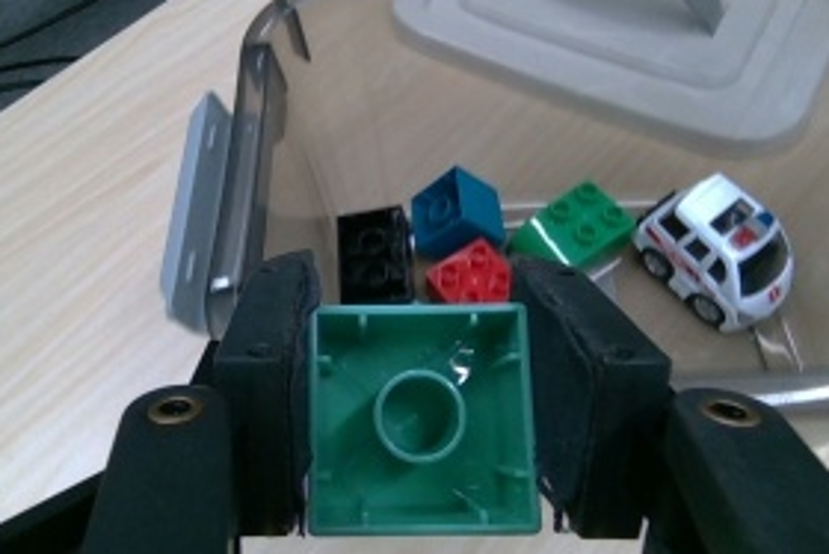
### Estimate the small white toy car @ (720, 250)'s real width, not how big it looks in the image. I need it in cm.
Best guess: 6.5 centimetres.

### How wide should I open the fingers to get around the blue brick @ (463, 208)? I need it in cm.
The blue brick @ (463, 208): about 4.1 centimetres.

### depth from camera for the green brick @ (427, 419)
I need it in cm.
I'd estimate 9.3 centimetres.

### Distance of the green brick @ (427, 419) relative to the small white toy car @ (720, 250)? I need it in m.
0.216 metres or so.

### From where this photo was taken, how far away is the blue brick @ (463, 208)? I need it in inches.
About 11.3 inches from the camera.

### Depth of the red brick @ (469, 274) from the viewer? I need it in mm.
Approximately 285 millimetres.

